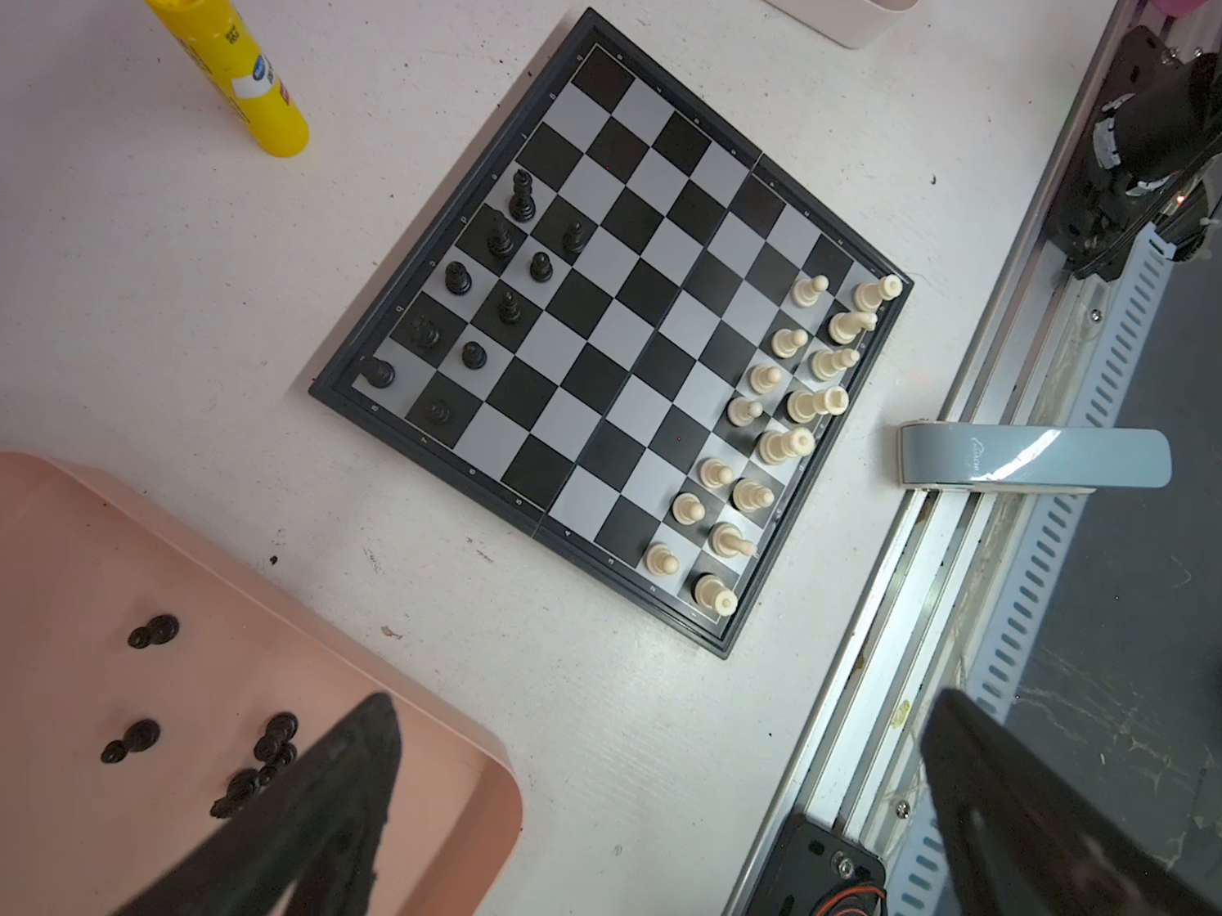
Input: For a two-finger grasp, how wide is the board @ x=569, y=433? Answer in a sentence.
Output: The span of the board @ x=569, y=433 from edge to edge is 245 millimeters.
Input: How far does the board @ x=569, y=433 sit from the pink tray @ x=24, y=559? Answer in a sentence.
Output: As the crow flies, the pink tray @ x=24, y=559 to the board @ x=569, y=433 is 244 millimeters.
